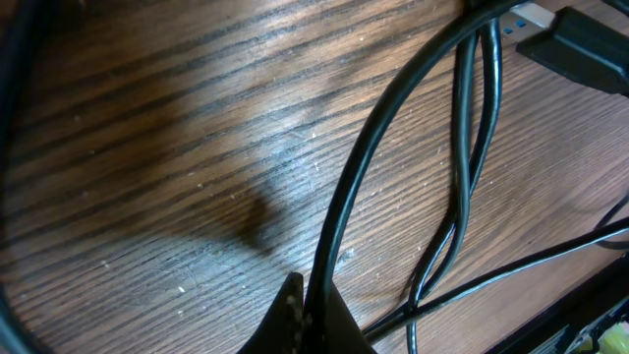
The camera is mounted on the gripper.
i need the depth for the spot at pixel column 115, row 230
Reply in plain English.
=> Estimated at 74 mm.
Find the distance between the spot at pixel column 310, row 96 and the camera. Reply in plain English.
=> Roughly 78 mm from the viewpoint.
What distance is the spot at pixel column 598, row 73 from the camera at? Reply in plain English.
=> Roughly 83 mm.
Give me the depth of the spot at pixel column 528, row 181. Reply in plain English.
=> Depth: 154 mm.
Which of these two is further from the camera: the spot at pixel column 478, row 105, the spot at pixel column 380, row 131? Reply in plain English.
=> The spot at pixel column 478, row 105.
